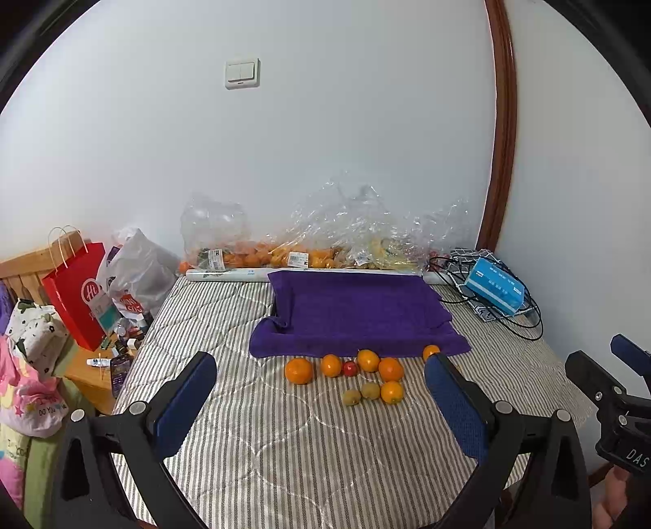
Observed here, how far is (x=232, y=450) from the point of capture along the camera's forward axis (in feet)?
0.829

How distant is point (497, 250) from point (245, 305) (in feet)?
2.692

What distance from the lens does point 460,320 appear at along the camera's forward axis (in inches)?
19.07

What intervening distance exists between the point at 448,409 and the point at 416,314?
1.434 feet

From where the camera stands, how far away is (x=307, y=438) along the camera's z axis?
0.913 ft

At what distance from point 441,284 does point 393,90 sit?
543mm

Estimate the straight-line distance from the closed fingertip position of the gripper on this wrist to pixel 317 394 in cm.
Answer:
24.9

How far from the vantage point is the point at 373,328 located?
18.03 inches

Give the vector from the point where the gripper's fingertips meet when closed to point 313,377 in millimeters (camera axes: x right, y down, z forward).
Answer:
(-13, 113, 236)

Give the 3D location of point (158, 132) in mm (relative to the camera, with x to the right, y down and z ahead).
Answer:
(-446, -411, 483)

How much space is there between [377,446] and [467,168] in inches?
30.87

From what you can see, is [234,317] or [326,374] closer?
[326,374]

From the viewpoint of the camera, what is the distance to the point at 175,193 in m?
0.588

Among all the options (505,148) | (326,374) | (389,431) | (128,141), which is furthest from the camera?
(505,148)

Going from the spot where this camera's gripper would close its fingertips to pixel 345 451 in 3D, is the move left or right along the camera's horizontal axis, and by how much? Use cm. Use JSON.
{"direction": "right", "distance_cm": 3.1}

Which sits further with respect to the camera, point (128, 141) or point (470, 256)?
point (470, 256)

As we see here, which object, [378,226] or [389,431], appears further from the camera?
[378,226]

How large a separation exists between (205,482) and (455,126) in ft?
3.153

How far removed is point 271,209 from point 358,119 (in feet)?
1.120

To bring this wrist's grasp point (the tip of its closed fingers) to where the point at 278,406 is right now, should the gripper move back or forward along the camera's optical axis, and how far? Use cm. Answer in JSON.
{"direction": "forward", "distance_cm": 18.9}

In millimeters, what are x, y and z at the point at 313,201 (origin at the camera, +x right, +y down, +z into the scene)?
(-20, -199, 591)

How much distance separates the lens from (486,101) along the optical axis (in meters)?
0.506

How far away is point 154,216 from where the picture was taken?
60.9cm

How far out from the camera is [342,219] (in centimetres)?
63.8

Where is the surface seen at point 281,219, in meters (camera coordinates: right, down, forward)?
(-0.108, -0.172, 0.661)

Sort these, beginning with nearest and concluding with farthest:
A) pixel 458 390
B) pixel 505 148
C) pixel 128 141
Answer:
pixel 458 390
pixel 128 141
pixel 505 148

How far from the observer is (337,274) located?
56.2 centimetres
